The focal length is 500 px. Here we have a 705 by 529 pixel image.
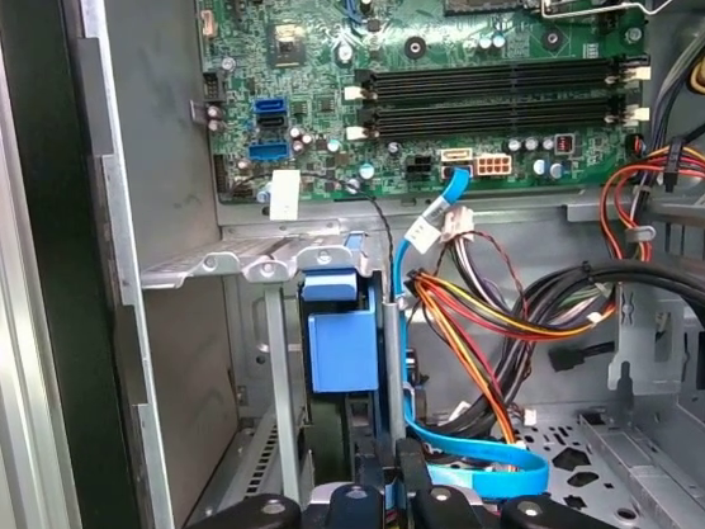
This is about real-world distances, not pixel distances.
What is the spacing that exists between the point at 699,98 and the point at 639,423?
7.66 inches

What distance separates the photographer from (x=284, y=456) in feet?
0.565

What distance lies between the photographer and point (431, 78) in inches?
10.90

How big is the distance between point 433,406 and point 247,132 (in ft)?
0.676

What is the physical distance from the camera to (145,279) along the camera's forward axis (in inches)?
6.45

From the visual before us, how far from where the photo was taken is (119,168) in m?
0.146

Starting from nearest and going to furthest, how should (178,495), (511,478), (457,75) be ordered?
(511,478)
(178,495)
(457,75)

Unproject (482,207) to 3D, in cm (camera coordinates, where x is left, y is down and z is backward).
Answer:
(-7.7, -3.4, -29.9)

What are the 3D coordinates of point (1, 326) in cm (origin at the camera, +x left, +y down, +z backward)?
(23.7, 4.2, -33.6)

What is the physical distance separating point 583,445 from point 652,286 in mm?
105

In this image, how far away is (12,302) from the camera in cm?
33.3

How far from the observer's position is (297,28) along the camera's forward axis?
0.279 m

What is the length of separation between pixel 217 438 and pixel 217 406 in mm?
17

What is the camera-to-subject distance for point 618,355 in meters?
0.258

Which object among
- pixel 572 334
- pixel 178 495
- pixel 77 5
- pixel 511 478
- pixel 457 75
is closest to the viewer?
pixel 77 5

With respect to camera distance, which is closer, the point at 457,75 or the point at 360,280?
the point at 360,280

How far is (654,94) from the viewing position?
28.2cm

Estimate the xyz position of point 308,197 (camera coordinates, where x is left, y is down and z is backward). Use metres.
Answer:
(0.025, -0.039, -0.293)

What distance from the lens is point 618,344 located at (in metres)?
0.256

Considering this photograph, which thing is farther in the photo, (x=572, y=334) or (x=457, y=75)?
(x=457, y=75)

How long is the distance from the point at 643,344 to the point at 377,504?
20.9 cm

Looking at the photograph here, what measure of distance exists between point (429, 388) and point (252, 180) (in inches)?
6.74

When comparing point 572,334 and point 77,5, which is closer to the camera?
point 77,5
